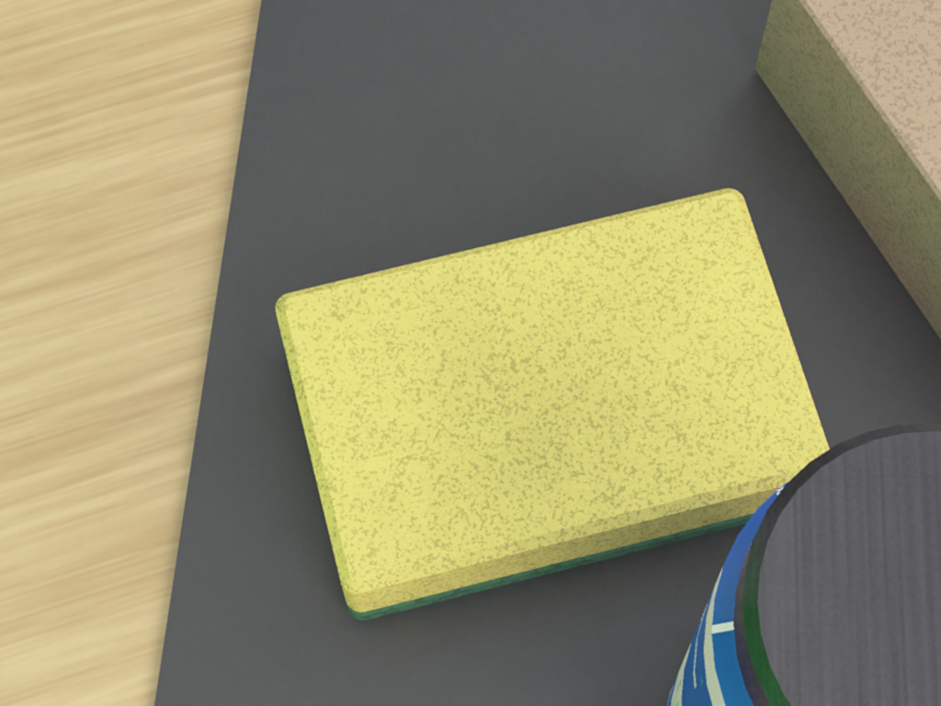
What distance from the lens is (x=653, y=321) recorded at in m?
0.406

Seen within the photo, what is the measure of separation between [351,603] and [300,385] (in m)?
0.045

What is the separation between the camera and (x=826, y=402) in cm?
42.7

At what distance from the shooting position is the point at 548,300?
408 mm

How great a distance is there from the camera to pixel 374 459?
15.60 inches

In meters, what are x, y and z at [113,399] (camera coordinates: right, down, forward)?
(-0.077, 0.010, 0.430)

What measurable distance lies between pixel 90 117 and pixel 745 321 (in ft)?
0.518

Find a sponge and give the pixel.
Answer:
[547,401]

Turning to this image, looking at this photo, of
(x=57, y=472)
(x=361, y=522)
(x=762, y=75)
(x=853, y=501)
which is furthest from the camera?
(x=762, y=75)

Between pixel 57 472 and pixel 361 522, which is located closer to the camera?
pixel 361 522

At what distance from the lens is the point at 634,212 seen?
1.366 feet

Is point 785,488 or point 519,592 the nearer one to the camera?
point 785,488

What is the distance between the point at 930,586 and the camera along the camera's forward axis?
285 millimetres

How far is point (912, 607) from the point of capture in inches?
11.20

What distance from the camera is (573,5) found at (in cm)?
46.2

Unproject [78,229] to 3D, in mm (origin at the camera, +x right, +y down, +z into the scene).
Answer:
(-87, -28, 445)

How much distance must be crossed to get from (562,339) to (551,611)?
0.056 meters

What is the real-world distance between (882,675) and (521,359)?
0.139 meters
